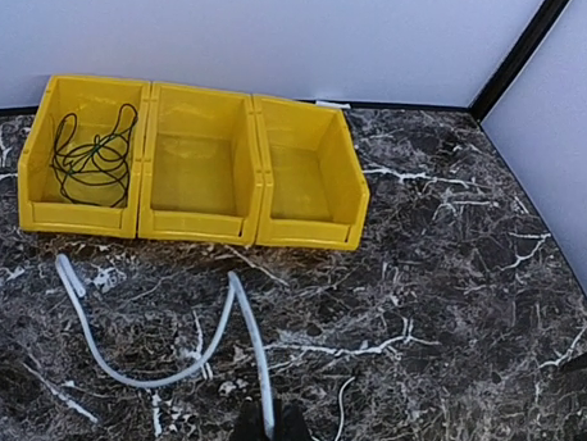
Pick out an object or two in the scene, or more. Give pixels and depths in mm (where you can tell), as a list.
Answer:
- coiled black cable (94, 155)
- yellow bins (198, 217): 430 mm
- thicker white cable (151, 382)

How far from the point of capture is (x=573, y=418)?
1.587 feet

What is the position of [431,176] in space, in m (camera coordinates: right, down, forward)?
(0.215, -0.067, 0.661)

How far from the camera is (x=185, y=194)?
1.607 feet

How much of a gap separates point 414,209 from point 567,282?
31.2 centimetres

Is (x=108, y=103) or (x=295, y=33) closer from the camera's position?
(x=108, y=103)

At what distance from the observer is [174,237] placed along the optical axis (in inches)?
16.82

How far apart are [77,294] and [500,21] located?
787 millimetres

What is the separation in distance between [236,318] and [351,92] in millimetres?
458

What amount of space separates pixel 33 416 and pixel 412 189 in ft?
1.813

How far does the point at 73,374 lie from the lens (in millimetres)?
343

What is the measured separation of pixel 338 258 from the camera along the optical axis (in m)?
0.516

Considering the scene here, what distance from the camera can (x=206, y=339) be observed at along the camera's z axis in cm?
40.9

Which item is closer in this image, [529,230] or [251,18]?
[251,18]

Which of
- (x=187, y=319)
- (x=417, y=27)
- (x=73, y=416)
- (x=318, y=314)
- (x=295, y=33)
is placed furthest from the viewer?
(x=417, y=27)

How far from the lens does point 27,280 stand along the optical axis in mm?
374

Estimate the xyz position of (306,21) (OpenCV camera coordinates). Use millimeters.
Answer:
(22, -275, 566)

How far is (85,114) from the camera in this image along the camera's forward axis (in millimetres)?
477
